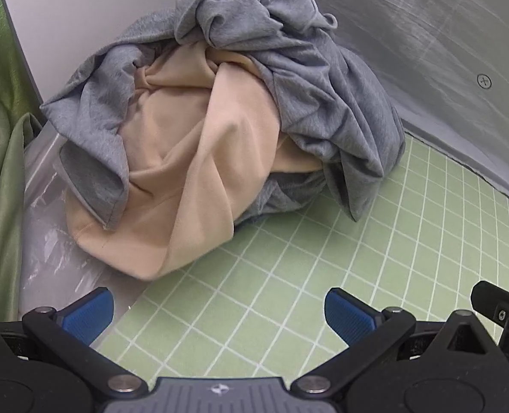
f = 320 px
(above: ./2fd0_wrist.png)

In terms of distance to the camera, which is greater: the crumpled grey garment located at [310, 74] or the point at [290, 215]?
the point at [290, 215]
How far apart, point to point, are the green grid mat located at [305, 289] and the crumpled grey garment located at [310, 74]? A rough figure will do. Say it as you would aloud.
two hundred twenty-four millimetres
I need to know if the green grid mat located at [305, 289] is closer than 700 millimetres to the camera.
yep
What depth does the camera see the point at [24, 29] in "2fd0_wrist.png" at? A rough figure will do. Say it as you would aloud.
three hundred sixteen millimetres
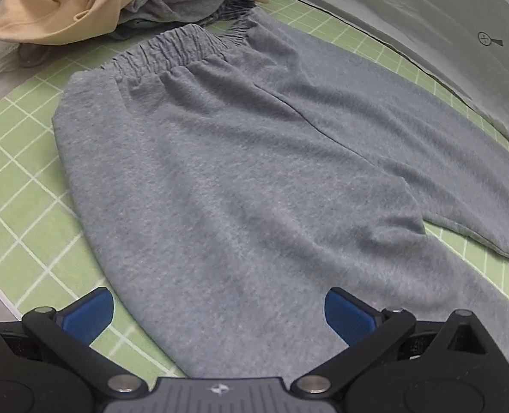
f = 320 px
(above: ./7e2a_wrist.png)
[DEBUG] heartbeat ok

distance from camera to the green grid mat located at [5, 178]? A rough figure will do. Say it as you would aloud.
two hundred twenty-seven millimetres
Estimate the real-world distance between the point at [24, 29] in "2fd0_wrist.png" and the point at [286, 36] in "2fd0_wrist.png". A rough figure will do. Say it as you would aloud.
three hundred sixty-one millimetres
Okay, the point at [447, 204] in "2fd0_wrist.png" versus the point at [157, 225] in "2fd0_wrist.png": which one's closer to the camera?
the point at [157, 225] in "2fd0_wrist.png"
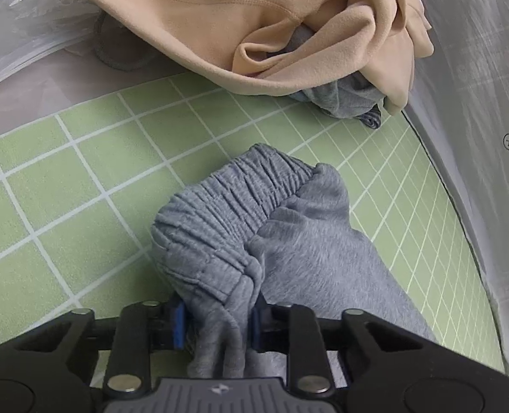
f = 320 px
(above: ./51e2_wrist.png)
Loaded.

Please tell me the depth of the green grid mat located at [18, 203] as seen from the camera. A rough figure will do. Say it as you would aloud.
one hundred thirty-five millimetres
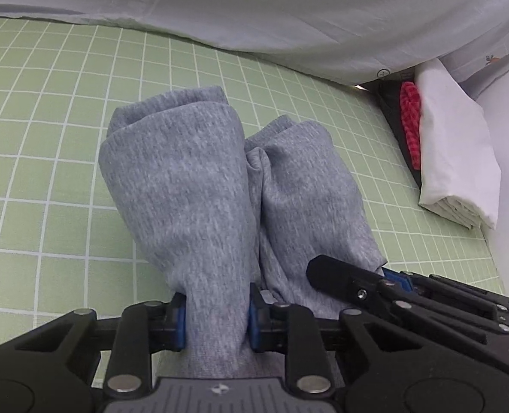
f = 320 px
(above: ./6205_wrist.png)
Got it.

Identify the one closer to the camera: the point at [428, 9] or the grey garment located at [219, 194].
the grey garment located at [219, 194]
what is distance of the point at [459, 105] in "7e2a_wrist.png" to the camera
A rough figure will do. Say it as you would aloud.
four hundred eighty-nine millimetres
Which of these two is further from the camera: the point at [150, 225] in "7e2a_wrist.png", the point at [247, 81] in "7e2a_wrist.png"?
the point at [247, 81] in "7e2a_wrist.png"
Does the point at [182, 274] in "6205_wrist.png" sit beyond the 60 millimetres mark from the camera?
yep
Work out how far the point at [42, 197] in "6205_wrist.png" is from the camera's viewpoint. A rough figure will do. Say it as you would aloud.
two hundred thirty millimetres
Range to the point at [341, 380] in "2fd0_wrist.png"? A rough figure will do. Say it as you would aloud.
sixty-two millimetres
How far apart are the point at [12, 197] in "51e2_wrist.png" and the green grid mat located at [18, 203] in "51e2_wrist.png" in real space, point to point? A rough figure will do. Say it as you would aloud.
five millimetres
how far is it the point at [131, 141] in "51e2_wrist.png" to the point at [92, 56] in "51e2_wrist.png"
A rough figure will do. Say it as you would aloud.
eighty millimetres
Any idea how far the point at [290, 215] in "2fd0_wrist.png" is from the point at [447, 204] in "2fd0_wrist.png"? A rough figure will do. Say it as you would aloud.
two hundred seventy-two millimetres
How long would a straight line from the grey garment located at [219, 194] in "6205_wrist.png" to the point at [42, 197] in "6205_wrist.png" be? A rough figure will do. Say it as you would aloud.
one hundred ninety millimetres
